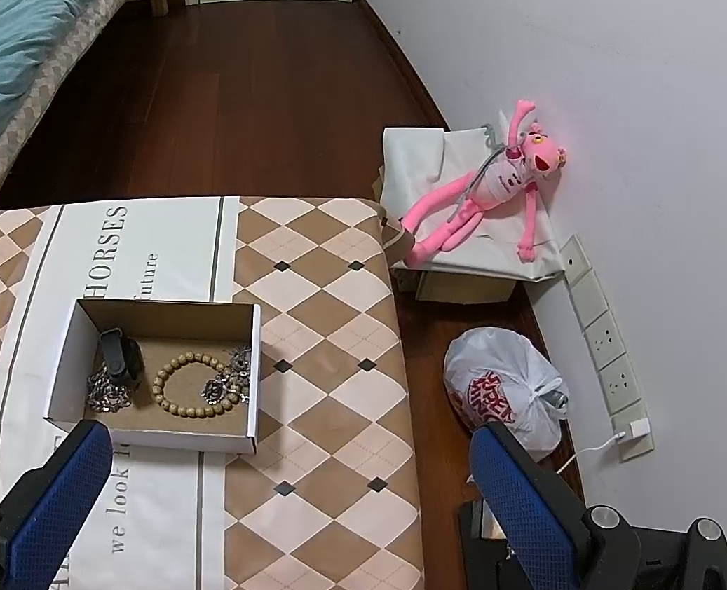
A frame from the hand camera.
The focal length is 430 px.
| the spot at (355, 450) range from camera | 37.8 centimetres. |
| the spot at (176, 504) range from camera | 32.0 centimetres. |
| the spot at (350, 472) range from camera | 36.6 centimetres. |
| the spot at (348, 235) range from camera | 51.3 centimetres. |
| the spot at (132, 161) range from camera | 113.0 centimetres. |
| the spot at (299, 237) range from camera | 49.9 centimetres. |
